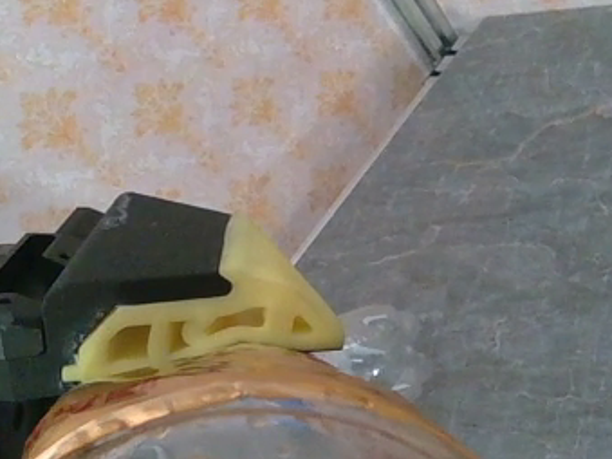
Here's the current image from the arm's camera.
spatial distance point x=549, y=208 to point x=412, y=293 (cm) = 10.8
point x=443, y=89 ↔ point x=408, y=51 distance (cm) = 11.4
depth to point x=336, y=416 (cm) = 6.6
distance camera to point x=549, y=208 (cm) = 47.3
